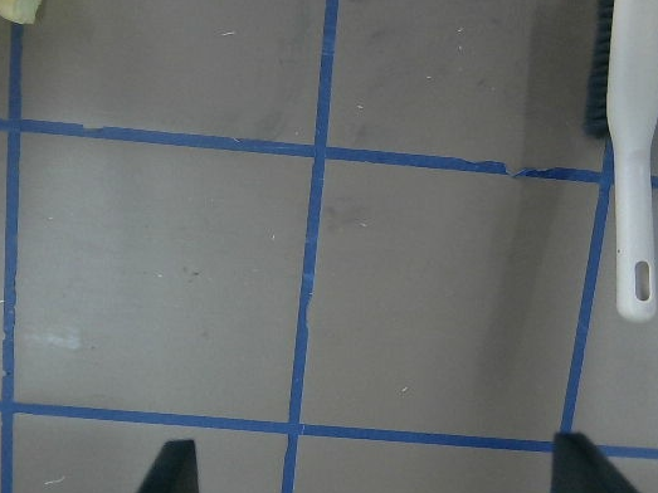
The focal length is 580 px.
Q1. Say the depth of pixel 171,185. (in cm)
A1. 46.8 cm

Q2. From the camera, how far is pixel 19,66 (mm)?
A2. 452 mm

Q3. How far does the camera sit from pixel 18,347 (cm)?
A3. 48.7 cm

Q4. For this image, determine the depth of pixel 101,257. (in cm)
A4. 47.6 cm

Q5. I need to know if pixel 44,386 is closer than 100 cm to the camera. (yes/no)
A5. yes

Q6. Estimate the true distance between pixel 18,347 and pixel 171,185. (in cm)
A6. 19.0 cm

